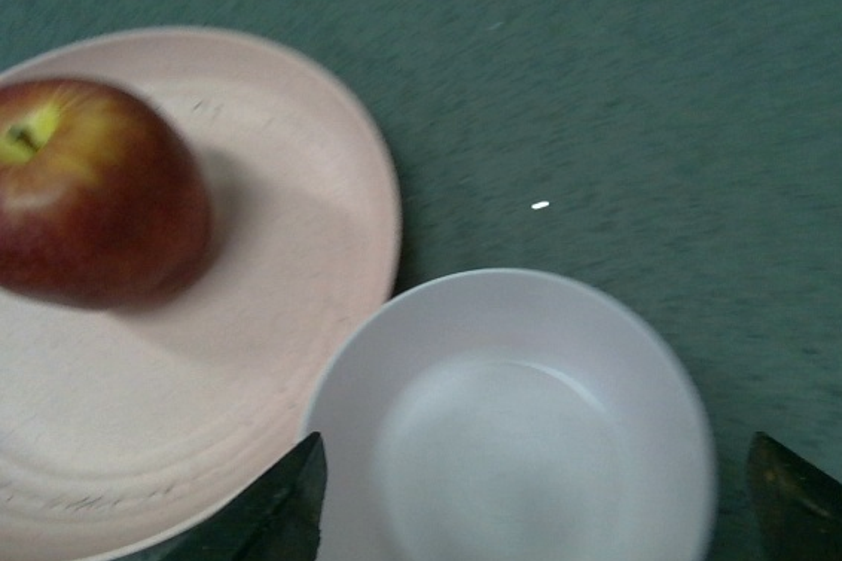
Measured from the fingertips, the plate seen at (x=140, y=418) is 18.7 cm away.
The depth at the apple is 18.6 cm.
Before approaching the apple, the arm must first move 12.6 cm left and 1.0 cm up.
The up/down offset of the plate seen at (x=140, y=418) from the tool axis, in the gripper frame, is 7.8 cm down.
